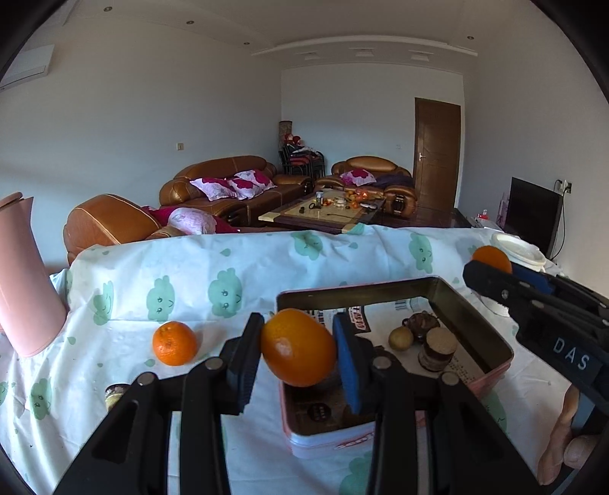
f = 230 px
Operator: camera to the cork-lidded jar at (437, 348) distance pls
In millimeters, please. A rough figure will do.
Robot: The z-distance from the camera to the cork-lidded jar at (437, 348) is 170 millimetres.
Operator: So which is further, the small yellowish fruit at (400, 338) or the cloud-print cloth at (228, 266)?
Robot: Out of the small yellowish fruit at (400, 338) and the cloud-print cloth at (228, 266), the one further from the camera is the cloud-print cloth.
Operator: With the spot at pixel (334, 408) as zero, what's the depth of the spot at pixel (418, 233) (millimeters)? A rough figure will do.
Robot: Along the depth axis, the spot at pixel (418, 233) lies beyond the spot at pixel (334, 408) by 174 millimetres.
